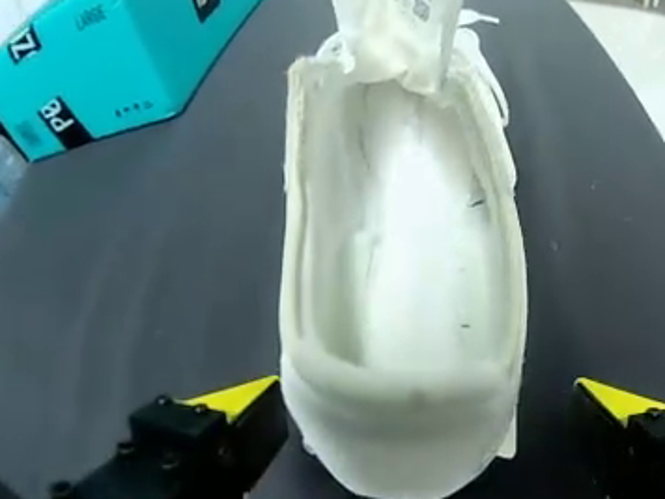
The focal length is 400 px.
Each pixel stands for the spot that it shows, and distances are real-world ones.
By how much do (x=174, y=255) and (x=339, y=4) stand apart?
0.185 m

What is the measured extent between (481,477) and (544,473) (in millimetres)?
29

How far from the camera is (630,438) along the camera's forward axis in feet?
0.193

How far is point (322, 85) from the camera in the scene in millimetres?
134

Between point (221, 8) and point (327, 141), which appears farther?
point (221, 8)

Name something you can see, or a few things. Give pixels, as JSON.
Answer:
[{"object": "white fabric shoe", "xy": [400, 275]}]

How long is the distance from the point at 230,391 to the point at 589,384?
100 mm

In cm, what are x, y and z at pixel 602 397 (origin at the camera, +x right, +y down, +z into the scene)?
(6.7, 4.0, 7.9)

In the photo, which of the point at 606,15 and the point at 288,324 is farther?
the point at 606,15

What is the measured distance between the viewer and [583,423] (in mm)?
84

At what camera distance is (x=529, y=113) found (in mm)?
249

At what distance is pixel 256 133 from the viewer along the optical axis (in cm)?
29.8

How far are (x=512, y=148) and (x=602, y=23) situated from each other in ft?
7.469

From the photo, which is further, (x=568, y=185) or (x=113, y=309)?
(x=113, y=309)

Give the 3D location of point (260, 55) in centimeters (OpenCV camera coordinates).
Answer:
(-8.5, -19.9, 37.4)

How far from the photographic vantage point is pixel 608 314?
0.535 feet

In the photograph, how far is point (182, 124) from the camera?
1.099ft

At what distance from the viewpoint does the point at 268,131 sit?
29.5cm
